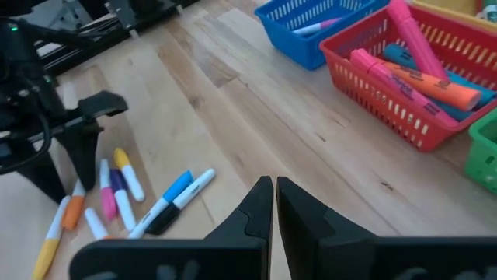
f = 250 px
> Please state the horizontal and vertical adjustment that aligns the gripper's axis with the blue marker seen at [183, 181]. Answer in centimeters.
left 7.9; down 7.6
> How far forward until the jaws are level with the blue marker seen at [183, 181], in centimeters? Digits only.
13.6
